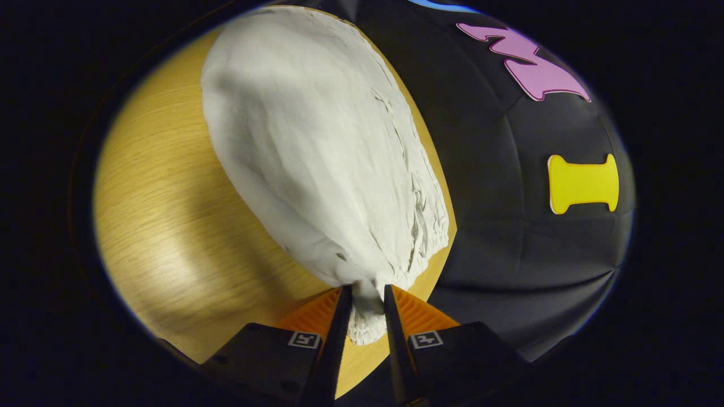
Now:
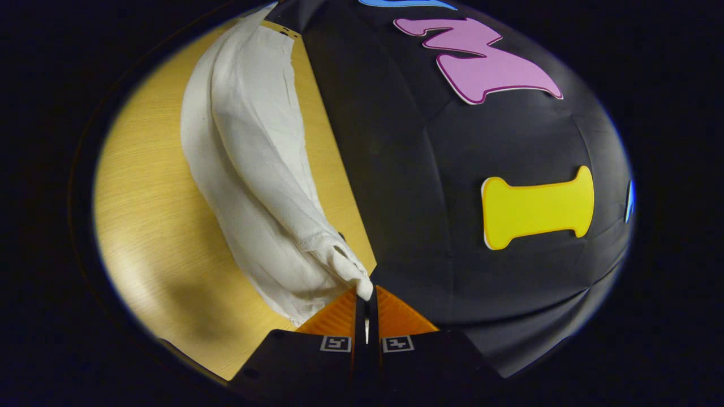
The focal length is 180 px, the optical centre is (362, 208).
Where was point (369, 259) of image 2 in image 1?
[457, 223]
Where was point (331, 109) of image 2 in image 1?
[422, 91]
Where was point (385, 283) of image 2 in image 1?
[463, 246]
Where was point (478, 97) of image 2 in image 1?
[540, 96]
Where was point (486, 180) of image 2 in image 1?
[551, 156]
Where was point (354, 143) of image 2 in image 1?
[447, 120]
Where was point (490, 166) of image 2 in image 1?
[551, 147]
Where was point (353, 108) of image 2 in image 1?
[444, 92]
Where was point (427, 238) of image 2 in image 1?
[507, 204]
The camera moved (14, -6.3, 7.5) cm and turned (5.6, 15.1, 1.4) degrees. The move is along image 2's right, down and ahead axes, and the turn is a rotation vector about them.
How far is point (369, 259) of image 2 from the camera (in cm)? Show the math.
Same point in image 1: (457, 223)
Lens distortion: too large to triangulate
Estimated depth ≈ 50.1 cm
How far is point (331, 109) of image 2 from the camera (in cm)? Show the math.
Same point in image 1: (422, 91)
Lens distortion: too large to triangulate
Estimated depth ≈ 43.0 cm
